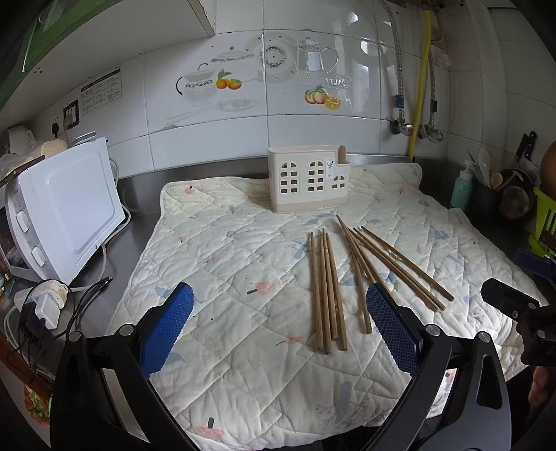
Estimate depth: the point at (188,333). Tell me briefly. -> Along the camera's viewing axis, the point at (188,333) is 21.8 centimeters out.
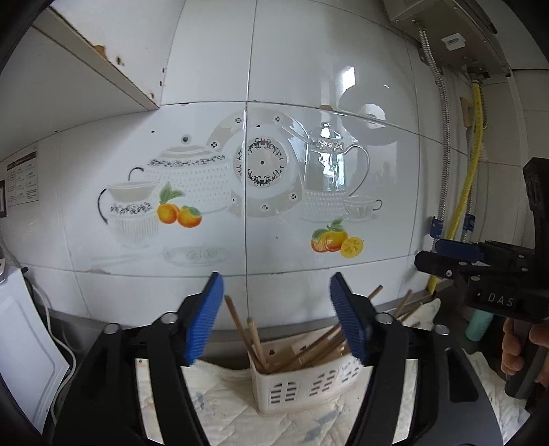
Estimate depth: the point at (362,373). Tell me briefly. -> Along the camera's viewing axis, the point at (362,373) is 32.2 centimeters out.
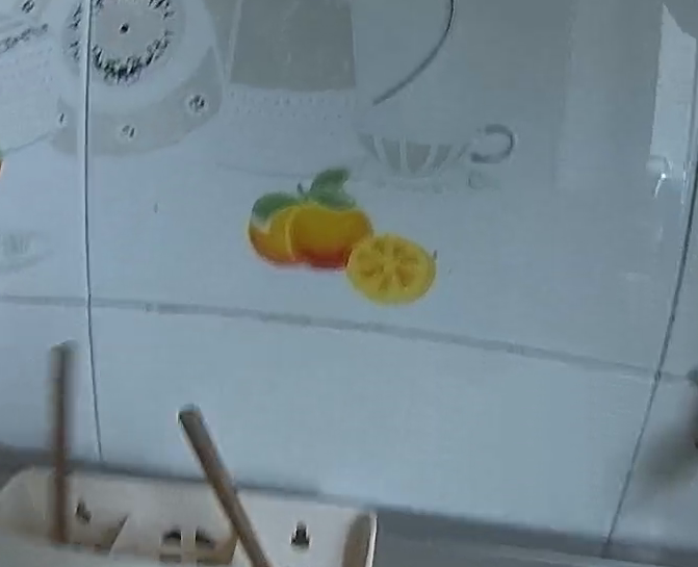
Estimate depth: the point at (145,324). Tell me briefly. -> Along the camera's viewing axis, the point at (145,324) is 36.3 centimeters out.
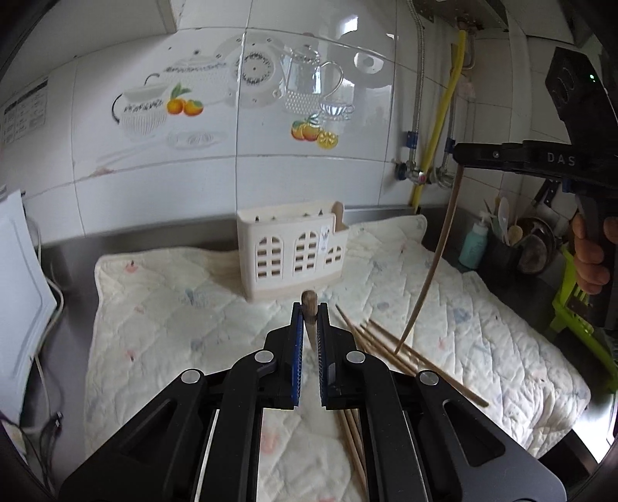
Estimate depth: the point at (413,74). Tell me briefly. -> Along the camera's viewing axis, the point at (413,74) is 42.2 centimeters out.
